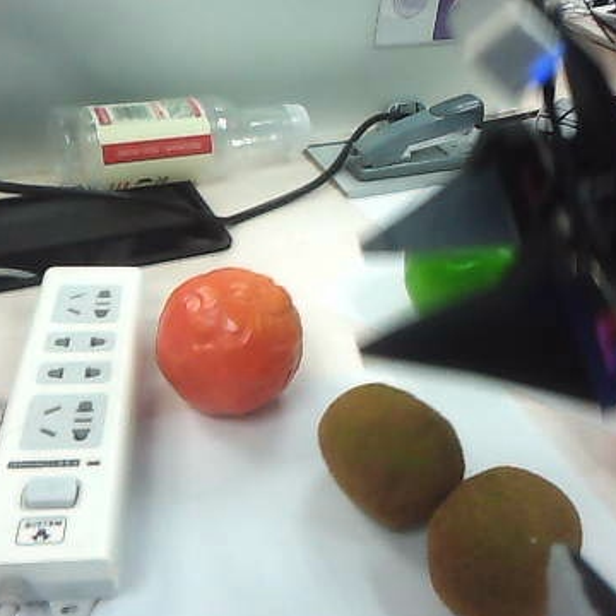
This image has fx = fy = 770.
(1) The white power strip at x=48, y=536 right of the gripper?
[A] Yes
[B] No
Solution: B
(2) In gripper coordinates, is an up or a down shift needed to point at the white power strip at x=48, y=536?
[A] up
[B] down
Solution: B
